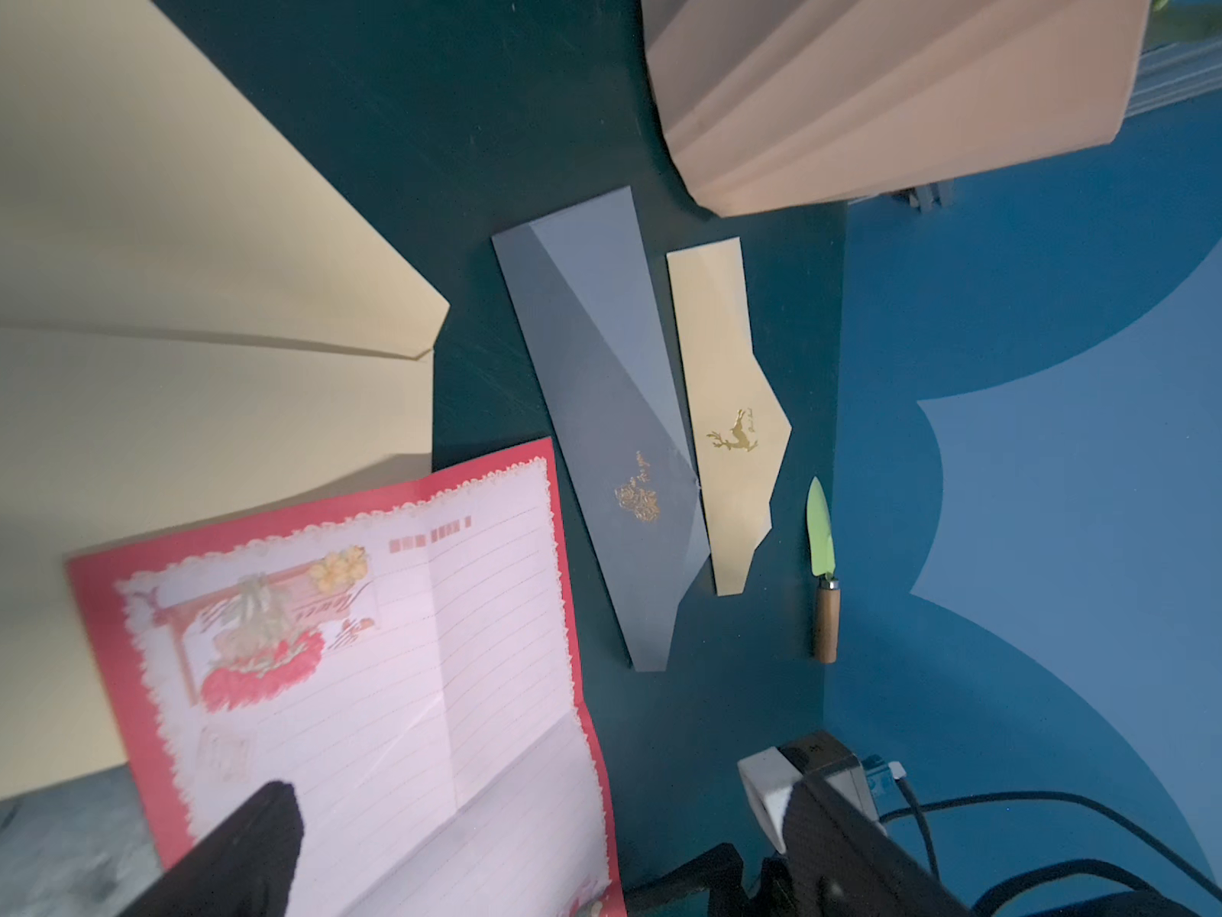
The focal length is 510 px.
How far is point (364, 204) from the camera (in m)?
0.157
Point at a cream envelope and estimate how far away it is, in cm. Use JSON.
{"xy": [125, 332], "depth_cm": 11.6}
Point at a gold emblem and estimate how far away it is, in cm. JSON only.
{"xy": [639, 498], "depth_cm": 22.8}
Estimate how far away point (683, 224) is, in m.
0.306
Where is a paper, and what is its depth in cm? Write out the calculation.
Position in the image: (741, 428)
Endpoints: (692, 422), (781, 409)
Size in the image = sqrt((781 - 692)^2 + (422 - 409)^2) = 90 px
True size: about 5.4 cm
Depth = focal length * true size / size in the image = 510 * 5.4 / 90 = 30.6 cm
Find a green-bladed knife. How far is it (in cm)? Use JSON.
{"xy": [818, 513], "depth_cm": 52.8}
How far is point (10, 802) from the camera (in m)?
0.106
